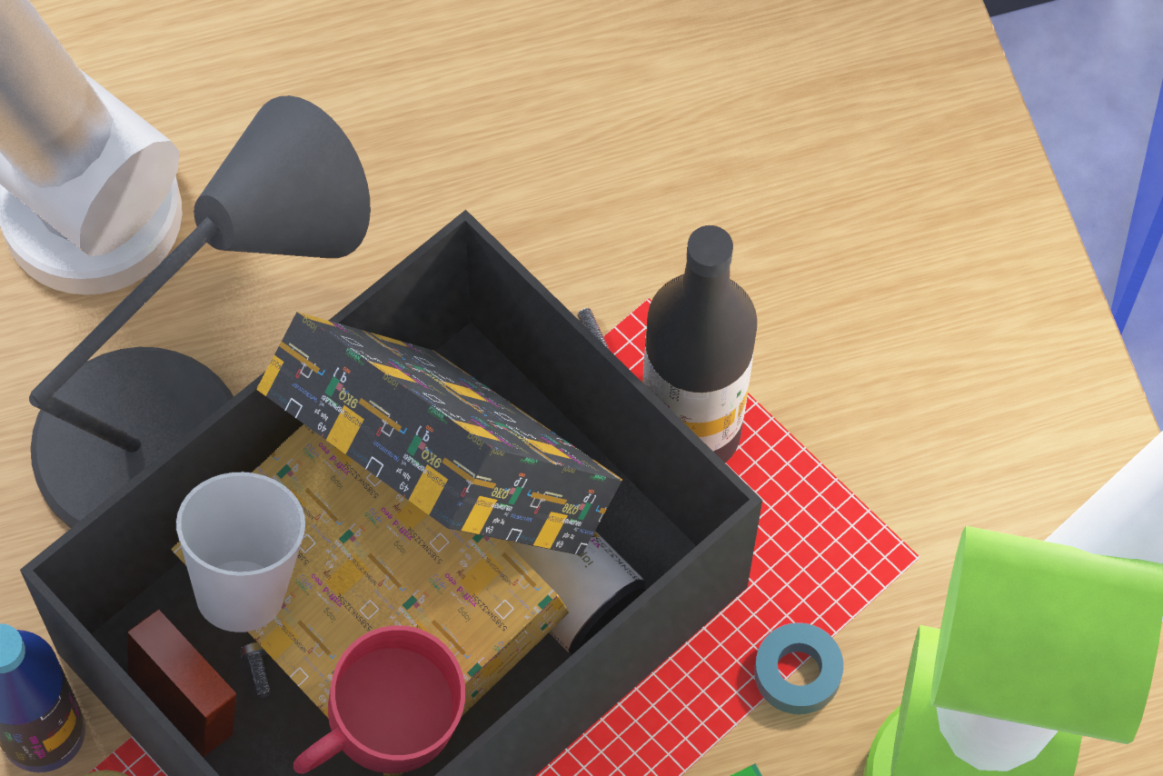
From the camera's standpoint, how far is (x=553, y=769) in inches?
84.04

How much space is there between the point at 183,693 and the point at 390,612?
0.153 m

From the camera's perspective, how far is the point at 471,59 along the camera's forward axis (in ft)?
7.777

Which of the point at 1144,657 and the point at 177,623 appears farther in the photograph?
the point at 177,623

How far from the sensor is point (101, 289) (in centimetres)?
227.3

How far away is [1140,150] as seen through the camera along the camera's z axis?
341.4 cm

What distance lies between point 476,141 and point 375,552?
40.4cm

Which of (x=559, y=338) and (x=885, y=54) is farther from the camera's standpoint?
(x=885, y=54)

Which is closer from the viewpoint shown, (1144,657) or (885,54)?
(1144,657)

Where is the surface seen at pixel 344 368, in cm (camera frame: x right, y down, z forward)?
(-15.8, -1.3, 201.3)

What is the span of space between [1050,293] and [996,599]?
2.228ft

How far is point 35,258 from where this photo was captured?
2.256 m

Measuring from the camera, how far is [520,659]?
6.902 ft

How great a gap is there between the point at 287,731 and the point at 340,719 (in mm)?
208

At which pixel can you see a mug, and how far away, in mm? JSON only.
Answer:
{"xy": [391, 701], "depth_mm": 2037}

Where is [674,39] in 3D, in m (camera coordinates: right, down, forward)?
(0.073, -0.275, 2.380)

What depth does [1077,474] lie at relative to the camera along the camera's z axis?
87.84 inches

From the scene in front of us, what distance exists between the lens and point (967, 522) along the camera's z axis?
2.215m
